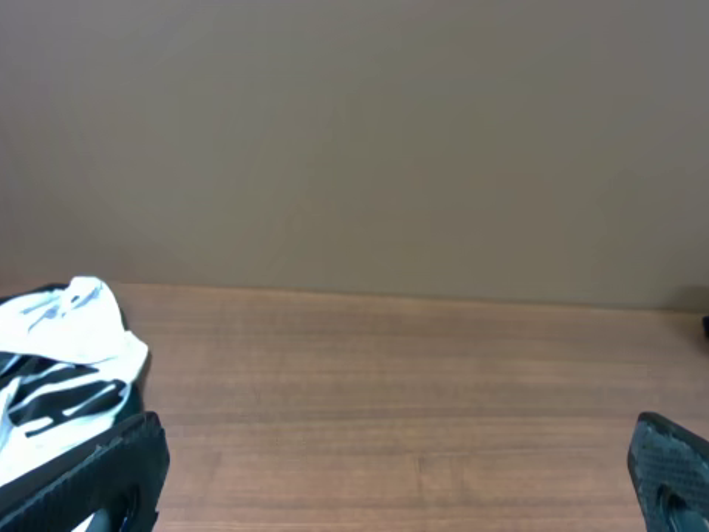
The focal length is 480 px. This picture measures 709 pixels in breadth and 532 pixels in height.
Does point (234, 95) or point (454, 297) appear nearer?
point (234, 95)

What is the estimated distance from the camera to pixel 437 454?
1.344 feet

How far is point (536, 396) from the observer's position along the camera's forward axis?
485mm

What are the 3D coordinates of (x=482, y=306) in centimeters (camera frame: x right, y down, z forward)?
(17.8, 5.6, 65.0)

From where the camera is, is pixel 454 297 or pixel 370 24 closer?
pixel 370 24

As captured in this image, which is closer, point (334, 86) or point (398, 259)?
point (334, 86)

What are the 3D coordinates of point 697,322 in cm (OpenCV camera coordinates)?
(50.2, 8.3, 64.9)

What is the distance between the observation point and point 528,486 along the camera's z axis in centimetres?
38.2

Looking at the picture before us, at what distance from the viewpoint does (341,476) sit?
38.6 centimetres

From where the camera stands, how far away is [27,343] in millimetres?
452

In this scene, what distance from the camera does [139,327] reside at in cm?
55.7

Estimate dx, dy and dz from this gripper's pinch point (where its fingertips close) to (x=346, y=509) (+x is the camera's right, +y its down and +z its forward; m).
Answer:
(-0.014, 0.148, 0.265)

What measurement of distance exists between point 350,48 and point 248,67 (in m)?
0.109

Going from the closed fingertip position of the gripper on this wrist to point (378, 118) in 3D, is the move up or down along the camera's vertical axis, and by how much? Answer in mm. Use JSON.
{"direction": "up", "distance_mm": 200}

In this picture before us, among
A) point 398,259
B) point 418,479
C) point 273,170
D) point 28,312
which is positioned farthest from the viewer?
point 398,259

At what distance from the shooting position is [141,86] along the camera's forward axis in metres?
0.528

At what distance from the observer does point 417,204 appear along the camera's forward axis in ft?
1.947

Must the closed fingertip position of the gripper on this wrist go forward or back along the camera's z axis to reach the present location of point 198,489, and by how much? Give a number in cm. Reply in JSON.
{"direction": "forward", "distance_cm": 27.6}

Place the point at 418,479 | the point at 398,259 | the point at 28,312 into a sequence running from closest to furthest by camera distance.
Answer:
the point at 418,479
the point at 28,312
the point at 398,259

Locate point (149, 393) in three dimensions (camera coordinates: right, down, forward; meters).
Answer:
(-0.187, 0.118, 0.461)

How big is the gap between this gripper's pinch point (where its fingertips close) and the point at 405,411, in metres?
0.378

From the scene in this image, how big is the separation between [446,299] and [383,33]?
0.347m

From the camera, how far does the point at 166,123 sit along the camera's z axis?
0.547 meters

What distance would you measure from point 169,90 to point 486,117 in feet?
1.142

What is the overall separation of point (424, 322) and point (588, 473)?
10.22 inches

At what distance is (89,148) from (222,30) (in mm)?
203

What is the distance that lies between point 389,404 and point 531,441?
0.450 feet
